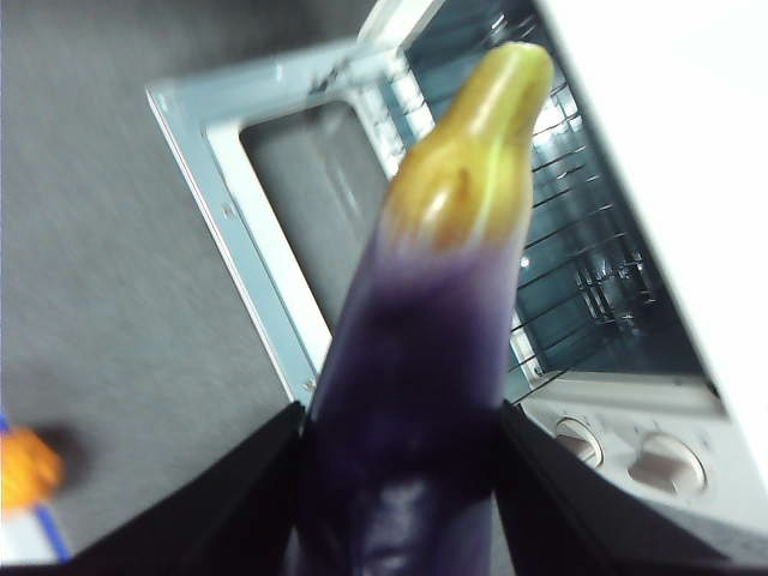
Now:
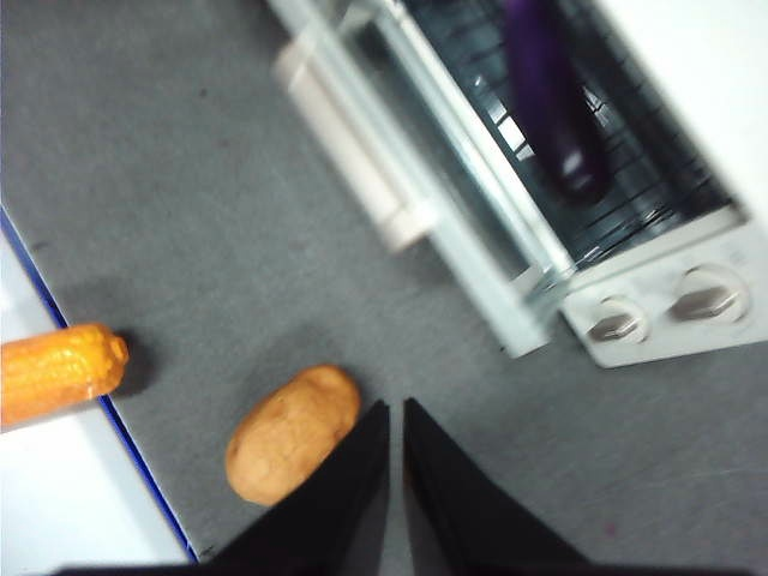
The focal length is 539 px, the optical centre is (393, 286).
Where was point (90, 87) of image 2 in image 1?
[38, 123]
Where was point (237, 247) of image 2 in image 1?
[192, 322]
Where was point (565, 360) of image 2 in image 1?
hidden
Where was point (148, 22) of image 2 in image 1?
[111, 47]
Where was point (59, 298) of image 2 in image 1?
out of view
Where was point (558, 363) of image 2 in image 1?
hidden
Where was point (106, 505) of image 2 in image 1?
out of view
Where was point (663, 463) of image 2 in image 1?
hidden
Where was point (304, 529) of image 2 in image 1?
on the gripper
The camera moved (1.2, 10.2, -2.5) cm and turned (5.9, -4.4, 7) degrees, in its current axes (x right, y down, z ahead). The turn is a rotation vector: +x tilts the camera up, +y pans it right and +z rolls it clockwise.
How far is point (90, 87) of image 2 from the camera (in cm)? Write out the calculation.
Match in image 1: (38, 123)
Lens distortion: small
Corrected for the turn = (38, 123) rotated by (-5.9, 4.4, -7) degrees = (88, 226)
Parallax in y = 226 − 87 = 139 px
Pixels from centre = 226 − 286 = -60 px
Depth = (focal length × move down − pixels from centre × move ahead) ÷ parallax = (539 × 10.2 − (-60) × (-2.5)) ÷ 139 = (5497.8 − 150) ÷ 139 = 5347.8 ÷ 139 = 38.5 cm
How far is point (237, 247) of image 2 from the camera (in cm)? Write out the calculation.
Match in image 1: (192, 322)
Lens distortion: small
Corrected for the turn = (192, 322) rotated by (-5.9, 4.4, -7) degrees = (244, 398)
Parallax in y = 398 − 247 = 151 px
Pixels from centre = 398 − 286 = 112 px
Depth = (focal length × move down − pixels from centre × move ahead) ÷ parallax = (539 × 10.2 − 112 × (-2.5)) ÷ 151 = (5497.8 − (-280)) ÷ 151 = 5777.8 ÷ 151 = 38.3 cm
